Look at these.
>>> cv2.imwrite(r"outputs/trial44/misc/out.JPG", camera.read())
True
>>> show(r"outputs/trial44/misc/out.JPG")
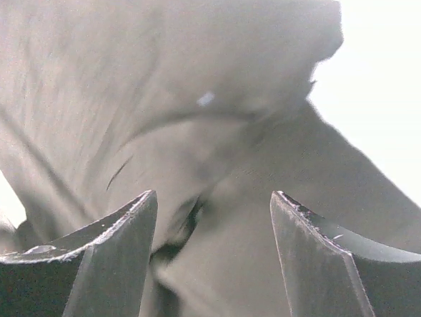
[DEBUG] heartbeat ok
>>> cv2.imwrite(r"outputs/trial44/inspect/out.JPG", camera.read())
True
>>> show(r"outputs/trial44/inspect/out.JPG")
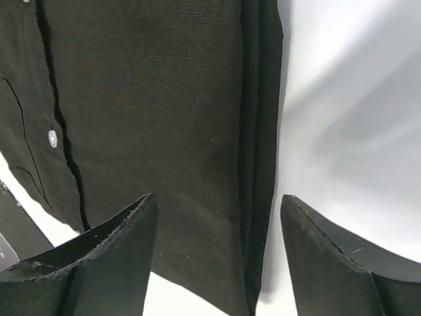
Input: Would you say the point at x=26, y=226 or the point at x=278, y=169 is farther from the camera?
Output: The point at x=26, y=226.
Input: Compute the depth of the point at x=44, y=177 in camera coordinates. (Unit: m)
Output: ~0.297 metres.
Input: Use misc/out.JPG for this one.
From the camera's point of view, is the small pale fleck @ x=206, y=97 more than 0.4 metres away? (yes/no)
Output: No.
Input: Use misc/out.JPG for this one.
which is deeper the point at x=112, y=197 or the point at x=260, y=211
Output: The point at x=112, y=197.
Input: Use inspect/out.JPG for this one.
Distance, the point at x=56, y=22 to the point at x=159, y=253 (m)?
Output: ~0.158 metres.
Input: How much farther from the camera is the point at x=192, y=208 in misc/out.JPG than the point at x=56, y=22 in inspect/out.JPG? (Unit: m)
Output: 0.054 metres.
